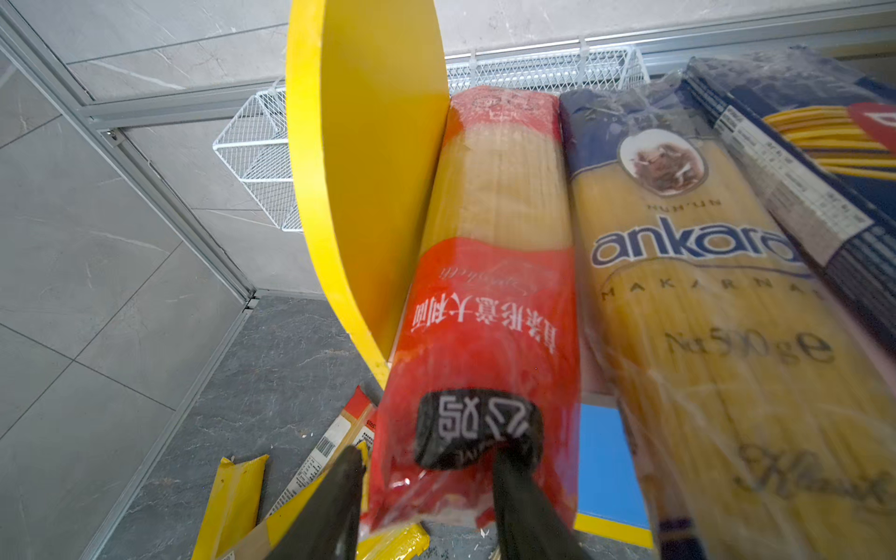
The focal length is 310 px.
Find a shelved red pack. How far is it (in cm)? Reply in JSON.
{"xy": [495, 218], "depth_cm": 13.3}
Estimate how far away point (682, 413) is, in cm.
9.5
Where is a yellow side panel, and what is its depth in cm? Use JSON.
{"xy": [378, 145], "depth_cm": 12.3}
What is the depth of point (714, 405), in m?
0.093
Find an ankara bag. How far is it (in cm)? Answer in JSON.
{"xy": [679, 290], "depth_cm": 11.6}
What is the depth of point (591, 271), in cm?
14.1
